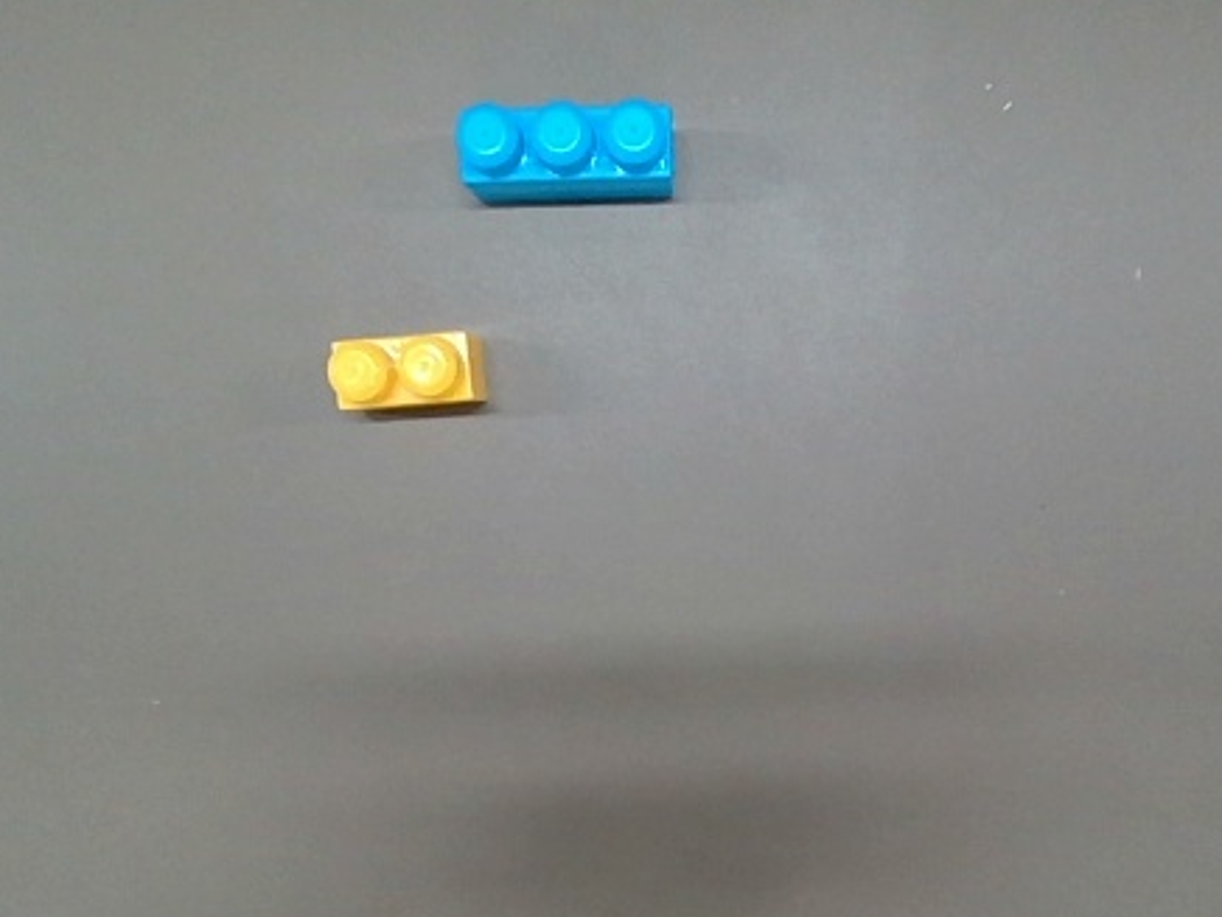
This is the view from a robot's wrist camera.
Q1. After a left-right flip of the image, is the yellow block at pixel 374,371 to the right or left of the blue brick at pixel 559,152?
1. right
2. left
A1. 1

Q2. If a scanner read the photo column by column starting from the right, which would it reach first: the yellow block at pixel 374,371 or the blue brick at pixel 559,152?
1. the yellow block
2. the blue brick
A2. 2

